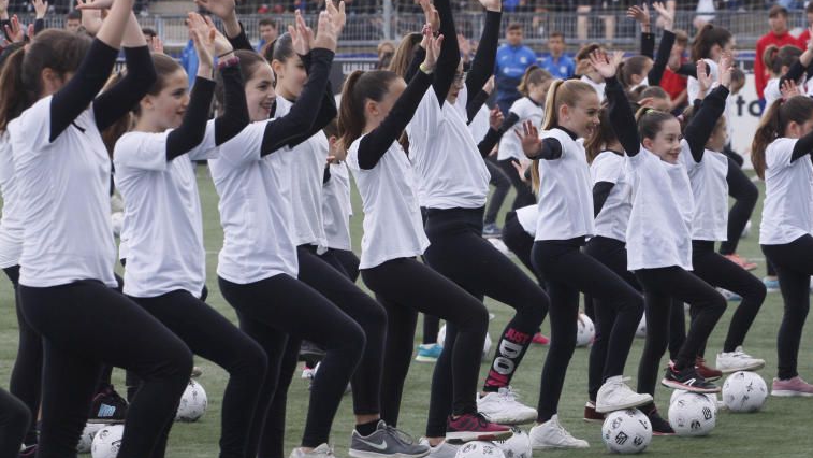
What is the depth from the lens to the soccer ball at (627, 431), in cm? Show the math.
Edge pixels: (601, 431), (652, 431)
Real size across the view: about 24.1 cm
Apparent size = 652 - 601 = 51 px
Focal length: about 3170 px
Distance = focal length * real size / apparent size = 3170 * 24.1 / 51 = 1498.0 cm
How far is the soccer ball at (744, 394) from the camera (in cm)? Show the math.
Edge pixels: (720, 392), (768, 392)
Real size across the view: about 25.9 cm
Apparent size = 768 - 720 = 48 px
Distance = focal length * real size / apparent size = 3170 * 25.9 / 48 = 1710.5 cm
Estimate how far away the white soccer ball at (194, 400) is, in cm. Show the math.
Edge pixels: (195, 378), (183, 421)
Real size across the view: about 22.7 cm
Apparent size = sqrt((195 - 183)^2 + (421 - 378)^2) = 45 px
Distance = focal length * real size / apparent size = 3170 * 22.7 / 45 = 1599.1 cm
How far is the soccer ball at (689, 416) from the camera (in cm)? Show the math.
Edge pixels: (667, 413), (717, 413)
Real size across the view: about 24.8 cm
Apparent size = 717 - 667 = 50 px
Distance = focal length * real size / apparent size = 3170 * 24.8 / 50 = 1572.3 cm
